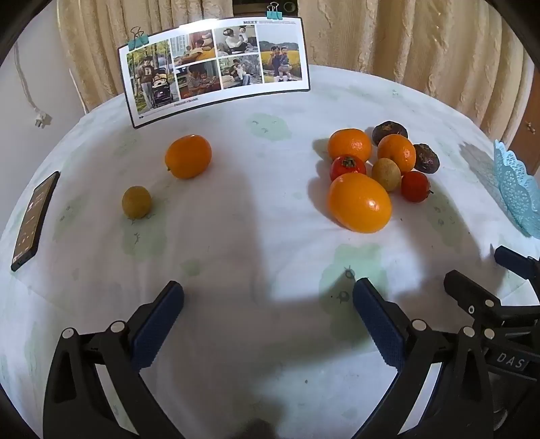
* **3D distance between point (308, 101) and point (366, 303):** 28.2 centimeters
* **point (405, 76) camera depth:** 48.5 centimeters
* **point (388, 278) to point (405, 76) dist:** 80.8 centimeters
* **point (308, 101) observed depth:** 26.6 centimeters
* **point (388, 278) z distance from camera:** 11.2 centimeters
